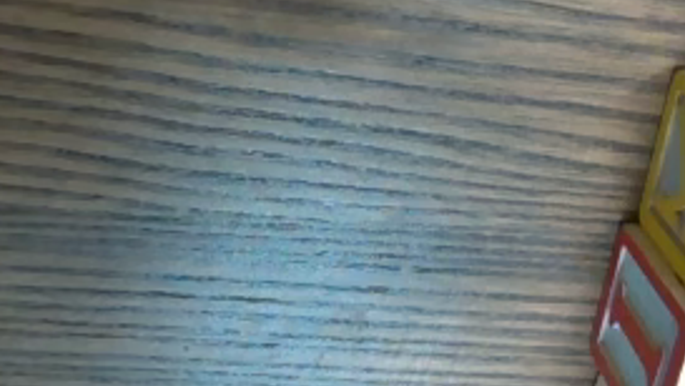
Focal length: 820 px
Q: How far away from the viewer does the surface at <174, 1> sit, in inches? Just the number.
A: 4.7
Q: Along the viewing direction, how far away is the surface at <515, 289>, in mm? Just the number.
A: 151
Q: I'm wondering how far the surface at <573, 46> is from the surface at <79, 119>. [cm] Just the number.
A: 7.8
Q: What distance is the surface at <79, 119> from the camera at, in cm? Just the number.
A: 12.8
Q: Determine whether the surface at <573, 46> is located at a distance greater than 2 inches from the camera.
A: Yes
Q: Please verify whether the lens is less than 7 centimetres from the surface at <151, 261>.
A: No
